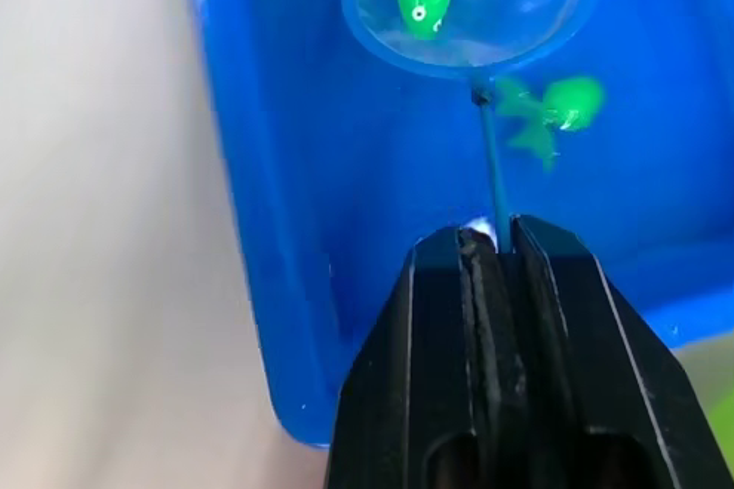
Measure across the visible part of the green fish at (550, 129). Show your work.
Actual span ≈ 2.9 cm
Edge pixels: (550, 86), (550, 169)
Span in the image = 169 - 86 = 83 px
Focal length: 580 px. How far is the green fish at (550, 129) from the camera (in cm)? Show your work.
Depth = focal length · actual span / span in the image = 580 · 2.9 / 83 = 20.3 cm
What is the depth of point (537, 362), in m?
0.07
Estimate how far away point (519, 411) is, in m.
0.06
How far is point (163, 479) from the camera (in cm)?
17.6
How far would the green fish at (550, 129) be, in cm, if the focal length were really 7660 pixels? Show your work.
Depth = focal length · actual span / span in the image = 7660 · 2.9 / 83 = 267.6 cm
